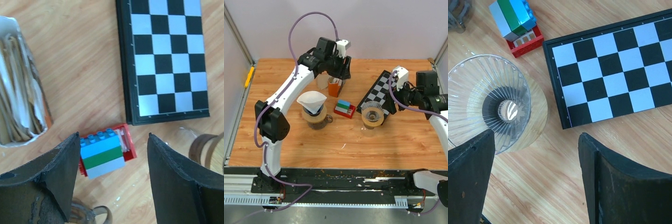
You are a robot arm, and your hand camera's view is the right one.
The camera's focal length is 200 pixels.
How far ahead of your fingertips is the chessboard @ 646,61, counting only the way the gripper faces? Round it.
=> 20 centimetres.
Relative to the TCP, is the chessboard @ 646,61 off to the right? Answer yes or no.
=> Yes.
